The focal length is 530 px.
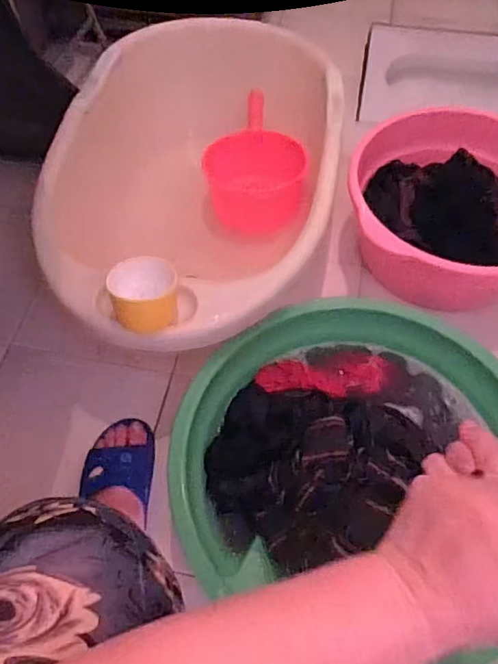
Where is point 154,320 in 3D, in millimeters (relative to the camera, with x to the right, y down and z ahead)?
(-124, -15, 702)

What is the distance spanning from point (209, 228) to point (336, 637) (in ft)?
2.967

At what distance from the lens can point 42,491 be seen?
81.6cm

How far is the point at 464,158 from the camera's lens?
3.397ft

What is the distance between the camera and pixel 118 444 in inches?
31.96

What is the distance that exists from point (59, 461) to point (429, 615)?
680 mm

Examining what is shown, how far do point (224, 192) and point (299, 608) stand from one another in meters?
0.896

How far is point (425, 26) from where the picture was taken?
1490 millimetres

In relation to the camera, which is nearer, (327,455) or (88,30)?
(327,455)

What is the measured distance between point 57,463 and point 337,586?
0.655 m

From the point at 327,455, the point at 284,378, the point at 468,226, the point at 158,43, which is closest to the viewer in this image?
the point at 327,455

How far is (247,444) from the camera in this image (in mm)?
733

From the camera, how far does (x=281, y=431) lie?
2.433ft

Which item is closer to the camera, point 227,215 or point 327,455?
point 327,455

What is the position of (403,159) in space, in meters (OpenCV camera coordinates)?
(0.311, -0.345, 1.066)

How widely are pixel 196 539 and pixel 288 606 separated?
359 mm

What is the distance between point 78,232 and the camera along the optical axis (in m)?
1.064

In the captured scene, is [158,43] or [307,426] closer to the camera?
[307,426]

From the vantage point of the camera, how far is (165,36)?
1017mm

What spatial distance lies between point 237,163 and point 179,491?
2.197 feet

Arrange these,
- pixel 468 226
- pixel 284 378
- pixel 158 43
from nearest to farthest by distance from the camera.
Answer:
pixel 284 378 < pixel 468 226 < pixel 158 43

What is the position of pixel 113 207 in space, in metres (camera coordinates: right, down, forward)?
(-0.280, -0.256, 1.095)

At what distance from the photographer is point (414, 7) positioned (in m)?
1.523
